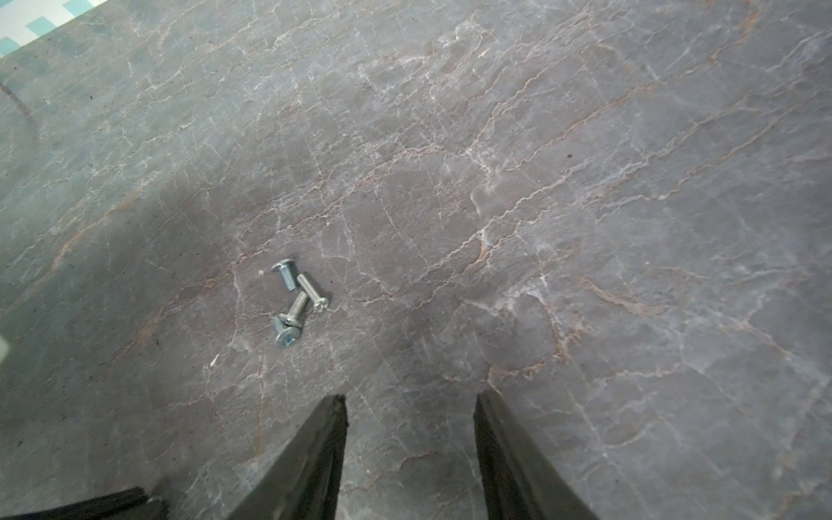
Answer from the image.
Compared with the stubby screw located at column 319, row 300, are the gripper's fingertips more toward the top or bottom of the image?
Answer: Bottom
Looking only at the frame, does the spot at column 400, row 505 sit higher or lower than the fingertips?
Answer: Lower
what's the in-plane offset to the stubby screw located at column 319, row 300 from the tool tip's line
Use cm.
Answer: 4.5 centimetres left, 0.5 centimetres up
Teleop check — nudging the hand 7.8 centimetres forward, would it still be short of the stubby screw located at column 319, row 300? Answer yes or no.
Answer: No
